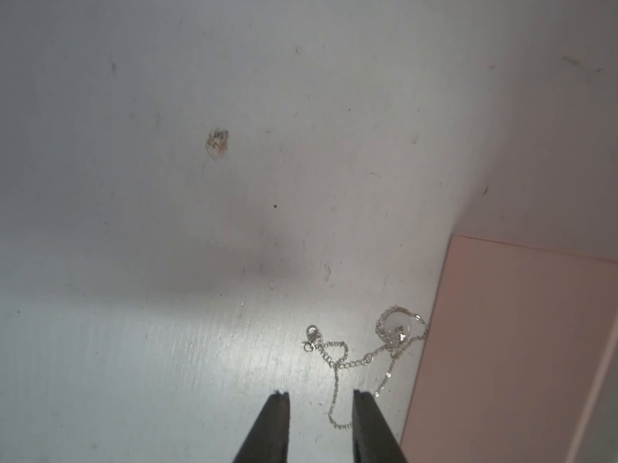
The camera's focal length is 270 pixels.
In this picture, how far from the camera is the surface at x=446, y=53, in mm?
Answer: That's 144 millimeters.
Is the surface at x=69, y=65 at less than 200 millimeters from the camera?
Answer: Yes.
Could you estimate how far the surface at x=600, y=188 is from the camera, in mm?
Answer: Looks like 185 millimeters.
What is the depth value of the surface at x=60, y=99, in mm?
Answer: Somewhere near 104 millimeters.
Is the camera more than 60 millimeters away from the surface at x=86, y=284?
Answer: Yes.
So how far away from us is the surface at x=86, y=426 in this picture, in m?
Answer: 0.122 meters, roughly.
